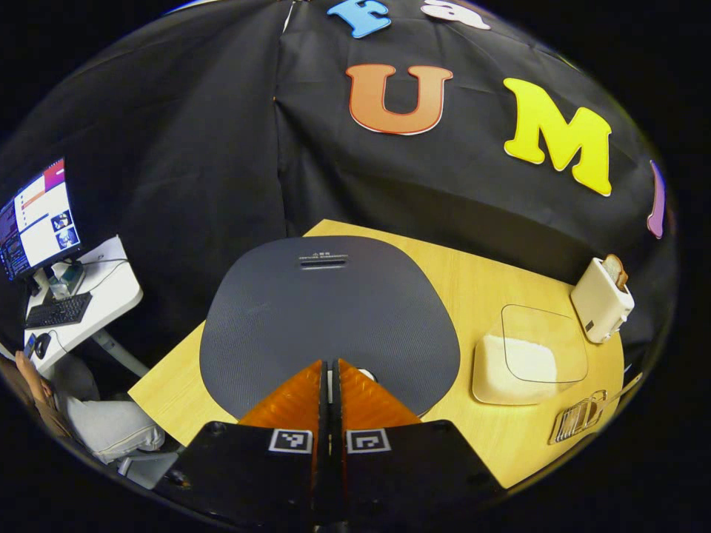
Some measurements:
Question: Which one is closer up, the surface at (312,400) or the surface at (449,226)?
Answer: the surface at (312,400)

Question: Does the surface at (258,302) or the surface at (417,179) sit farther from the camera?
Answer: the surface at (417,179)

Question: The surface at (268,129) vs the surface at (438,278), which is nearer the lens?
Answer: the surface at (438,278)

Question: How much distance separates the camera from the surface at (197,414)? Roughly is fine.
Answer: 20 centimetres

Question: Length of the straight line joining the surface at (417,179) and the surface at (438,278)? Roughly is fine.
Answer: 30 centimetres

